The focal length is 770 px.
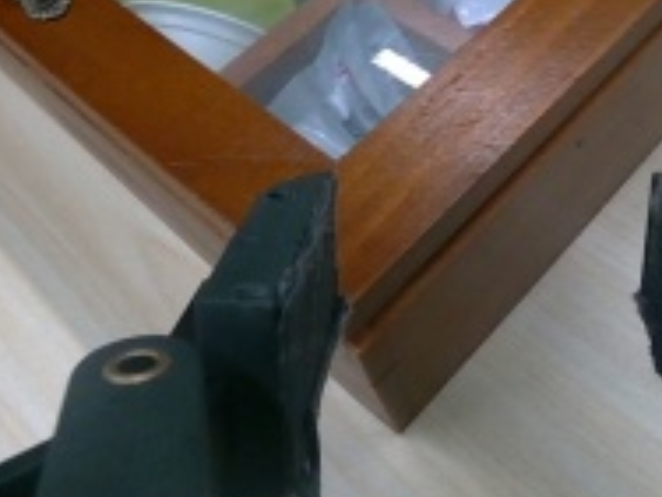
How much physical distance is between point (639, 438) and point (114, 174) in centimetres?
15.3

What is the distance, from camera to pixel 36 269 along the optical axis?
220 millimetres

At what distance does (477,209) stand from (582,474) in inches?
2.56

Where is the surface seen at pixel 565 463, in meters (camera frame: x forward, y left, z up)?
(0.164, -0.051, -0.046)

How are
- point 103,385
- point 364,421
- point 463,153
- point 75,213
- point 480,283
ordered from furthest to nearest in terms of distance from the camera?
point 75,213 > point 364,421 > point 480,283 > point 463,153 > point 103,385

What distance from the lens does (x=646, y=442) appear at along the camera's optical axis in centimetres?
16.2

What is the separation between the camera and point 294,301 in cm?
7.6

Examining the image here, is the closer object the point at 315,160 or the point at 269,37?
the point at 315,160

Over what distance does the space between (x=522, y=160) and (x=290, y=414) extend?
0.08 m

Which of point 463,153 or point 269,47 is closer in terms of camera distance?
point 463,153

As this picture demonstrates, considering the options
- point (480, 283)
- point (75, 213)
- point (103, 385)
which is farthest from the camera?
point (75, 213)

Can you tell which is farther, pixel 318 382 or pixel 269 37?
pixel 269 37

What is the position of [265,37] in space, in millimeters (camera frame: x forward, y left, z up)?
(170, 14, 47)

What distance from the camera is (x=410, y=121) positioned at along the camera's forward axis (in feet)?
0.45

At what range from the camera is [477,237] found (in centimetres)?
14.0

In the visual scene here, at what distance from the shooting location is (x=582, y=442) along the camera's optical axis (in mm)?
165

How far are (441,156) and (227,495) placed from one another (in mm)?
74

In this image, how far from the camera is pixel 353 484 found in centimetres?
17.2

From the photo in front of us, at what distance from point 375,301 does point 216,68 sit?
68 mm

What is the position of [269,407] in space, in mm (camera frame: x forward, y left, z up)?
(75, 5, -15)

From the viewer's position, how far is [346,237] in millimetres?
130

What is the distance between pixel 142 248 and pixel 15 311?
36mm

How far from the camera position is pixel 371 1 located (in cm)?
17.1
